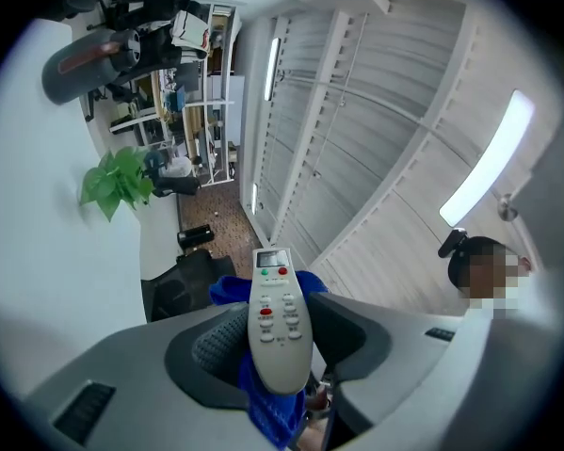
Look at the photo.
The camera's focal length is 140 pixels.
The camera is separated from the point at [282, 218] by 12.5 feet.
Looking through the camera, the point at [224, 250] is about 13.9 feet away.
Between the point at [222, 219] and the point at [327, 149], the greater distance from the camera belongs to the point at [222, 219].
Measured from the camera, the point at [303, 254] is 11.6 feet away.
